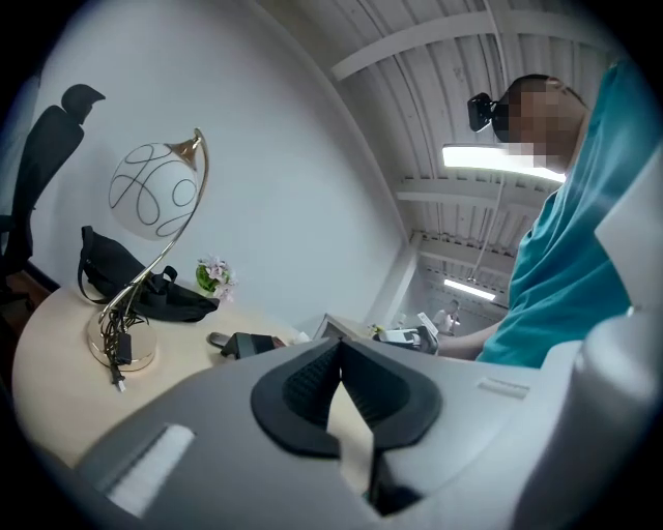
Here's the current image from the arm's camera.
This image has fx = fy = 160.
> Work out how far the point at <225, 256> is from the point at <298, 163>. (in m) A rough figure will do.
0.89 m
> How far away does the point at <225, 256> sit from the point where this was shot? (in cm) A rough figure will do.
94 cm
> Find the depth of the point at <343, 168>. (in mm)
1374 mm
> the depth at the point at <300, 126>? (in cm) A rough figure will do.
99 cm
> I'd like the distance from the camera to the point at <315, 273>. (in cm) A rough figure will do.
153 cm
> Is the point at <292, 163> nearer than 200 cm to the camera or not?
Yep
